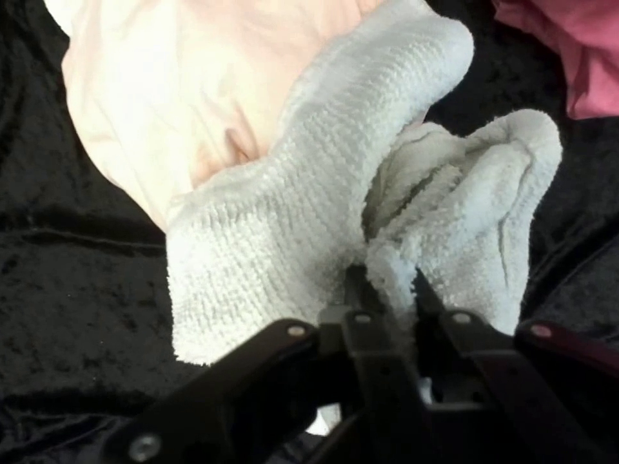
[request] which is nearer, the point at (68, 363) or the point at (404, 386)
1. the point at (68, 363)
2. the point at (404, 386)
[reply] 2
[request] What's the distance from my viewpoint to the point at (126, 249)?
1. 392 millimetres
2. 232 millimetres
[reply] 1
[request] how far away is the point at (117, 185) from the camera in this shot
1. 697 millimetres
2. 379 millimetres
[reply] 2
[request] What's the range from the camera to the point at (169, 37)?
1. 50 millimetres
2. 284 millimetres
3. 159 millimetres
4. 89 millimetres
[reply] 2
[request] Camera distance of the point at (115, 236)?
1. 390 millimetres
2. 196 millimetres
[reply] 1
[request] The point at (445, 256): less than 88 millimetres from camera?
1. No
2. Yes
[reply] 1
[request] How far is the point at (445, 256) to the point at (126, 249)?
1. 150 millimetres
2. 309 millimetres
[reply] 2
